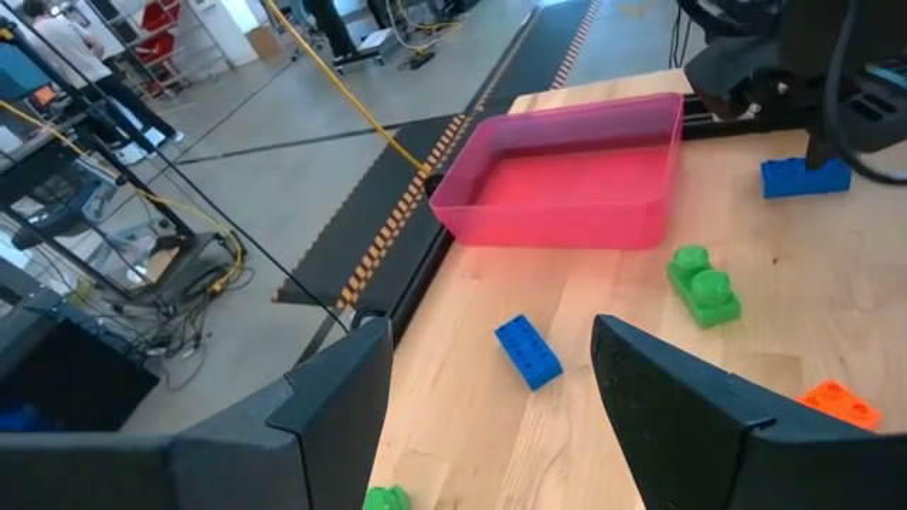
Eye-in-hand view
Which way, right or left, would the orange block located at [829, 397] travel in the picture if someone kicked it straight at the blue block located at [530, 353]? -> left
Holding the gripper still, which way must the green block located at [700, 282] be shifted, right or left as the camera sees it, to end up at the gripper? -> left
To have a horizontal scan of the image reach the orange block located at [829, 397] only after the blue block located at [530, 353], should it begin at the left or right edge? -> left
